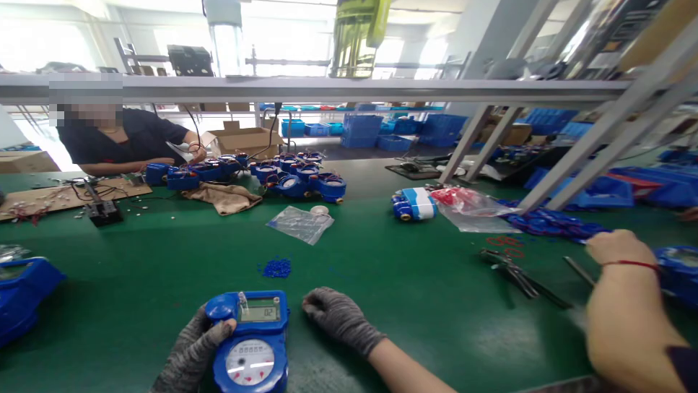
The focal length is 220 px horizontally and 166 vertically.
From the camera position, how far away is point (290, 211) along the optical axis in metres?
0.683

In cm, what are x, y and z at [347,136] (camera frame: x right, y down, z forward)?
(-8.3, -152.9, 456.4)

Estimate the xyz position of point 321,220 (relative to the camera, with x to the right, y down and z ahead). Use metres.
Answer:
(-0.084, 0.096, 0.665)

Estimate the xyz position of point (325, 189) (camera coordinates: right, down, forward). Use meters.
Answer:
(-0.088, -0.033, 0.816)

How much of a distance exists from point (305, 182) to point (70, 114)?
987 millimetres

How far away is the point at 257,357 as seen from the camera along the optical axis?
0.244m

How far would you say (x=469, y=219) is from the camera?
0.902 m

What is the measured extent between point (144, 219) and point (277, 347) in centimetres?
67.2

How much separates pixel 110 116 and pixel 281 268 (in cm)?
108.6

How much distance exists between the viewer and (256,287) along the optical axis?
0.426m

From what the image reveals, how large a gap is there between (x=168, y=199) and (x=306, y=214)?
54.9 centimetres

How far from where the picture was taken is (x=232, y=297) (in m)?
0.280

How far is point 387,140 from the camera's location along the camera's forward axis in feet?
19.049

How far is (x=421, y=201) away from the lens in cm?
78.0

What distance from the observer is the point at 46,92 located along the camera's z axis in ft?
1.865

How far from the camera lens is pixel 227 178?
3.038 ft

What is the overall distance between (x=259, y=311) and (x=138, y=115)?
118.7cm
